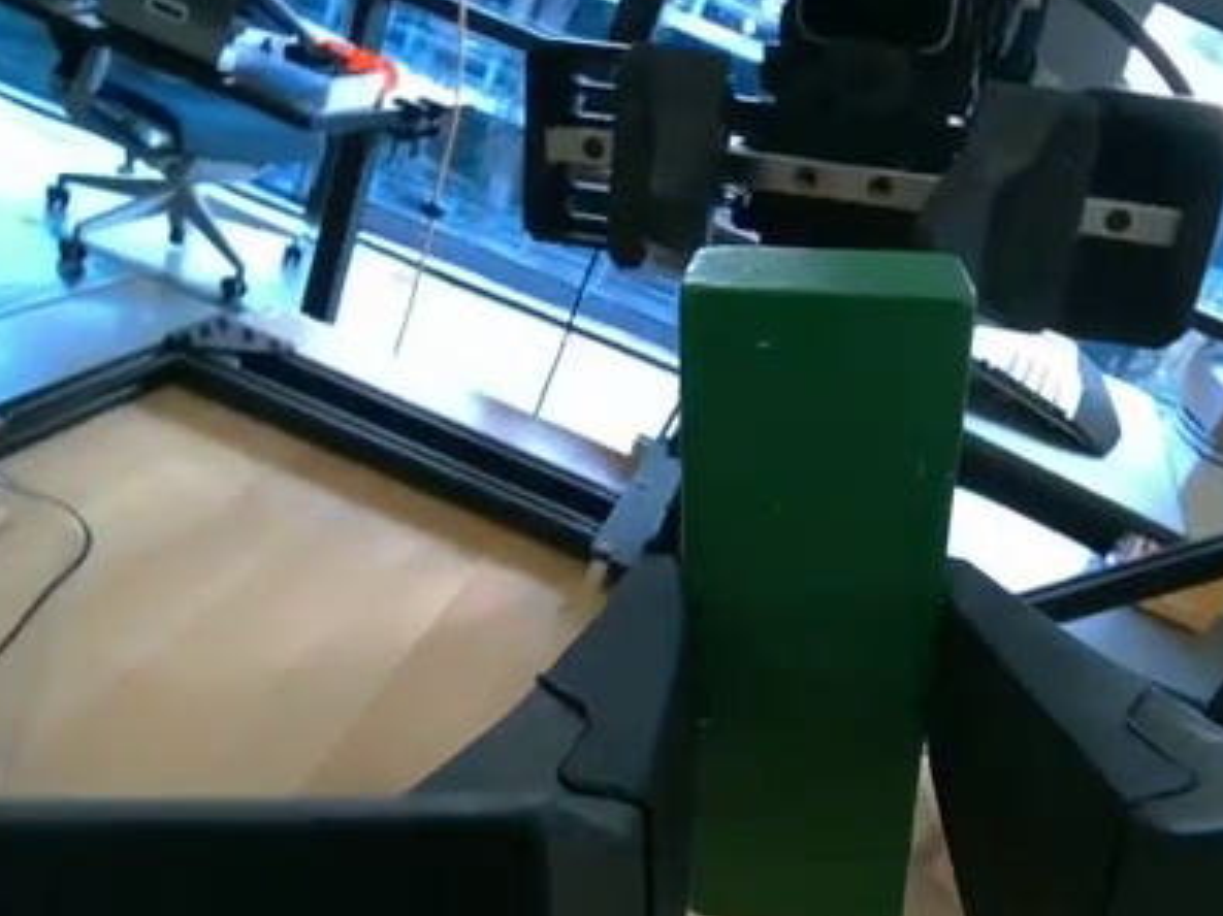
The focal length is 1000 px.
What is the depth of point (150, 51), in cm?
191.6
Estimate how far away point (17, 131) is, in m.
3.41
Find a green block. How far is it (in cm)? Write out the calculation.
Location: (825, 335)
Edges: (684, 584), (941, 590)
Apparent size = sqrt((941 - 684)^2 + (590 - 584)^2) = 257 px
True size ≈ 2.5 cm
Depth = focal length * true size / apparent size = 1000 * 2.5 / 257 = 9.7 cm
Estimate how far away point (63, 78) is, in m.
2.80
